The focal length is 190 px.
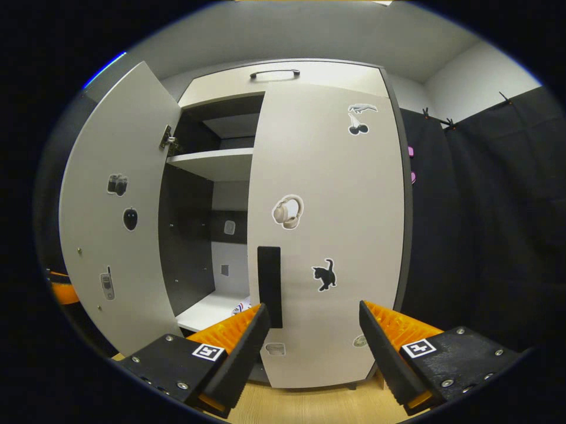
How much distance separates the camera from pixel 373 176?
284 millimetres

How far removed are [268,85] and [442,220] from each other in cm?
93.4

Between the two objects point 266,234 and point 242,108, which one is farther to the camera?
point 242,108

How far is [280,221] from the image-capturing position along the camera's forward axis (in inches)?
11.64

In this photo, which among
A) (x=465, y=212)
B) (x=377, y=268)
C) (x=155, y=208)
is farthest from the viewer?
(x=465, y=212)

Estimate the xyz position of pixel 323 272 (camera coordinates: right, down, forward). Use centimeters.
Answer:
(6.4, 11.0, 28.4)

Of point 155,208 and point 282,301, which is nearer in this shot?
point 282,301

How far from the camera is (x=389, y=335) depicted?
7.4 centimetres

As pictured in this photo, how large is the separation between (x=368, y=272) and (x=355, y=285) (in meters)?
0.034

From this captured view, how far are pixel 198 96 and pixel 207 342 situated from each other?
587mm

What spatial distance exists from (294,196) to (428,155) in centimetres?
86.5

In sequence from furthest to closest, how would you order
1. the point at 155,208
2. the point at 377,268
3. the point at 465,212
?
the point at 465,212, the point at 155,208, the point at 377,268

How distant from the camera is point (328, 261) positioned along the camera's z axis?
284 millimetres

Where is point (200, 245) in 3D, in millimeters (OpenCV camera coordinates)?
(-284, 124, 591)

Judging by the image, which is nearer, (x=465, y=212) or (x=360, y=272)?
(x=360, y=272)

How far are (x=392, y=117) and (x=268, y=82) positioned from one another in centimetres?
30.7

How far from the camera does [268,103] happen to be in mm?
320

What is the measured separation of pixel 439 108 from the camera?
2.863ft

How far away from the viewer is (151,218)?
1.222 feet

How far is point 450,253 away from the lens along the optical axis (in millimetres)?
636

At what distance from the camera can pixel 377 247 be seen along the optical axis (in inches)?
10.89

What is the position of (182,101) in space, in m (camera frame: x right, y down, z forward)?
(-0.309, -0.360, 0.401)

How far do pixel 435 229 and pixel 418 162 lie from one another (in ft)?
1.233
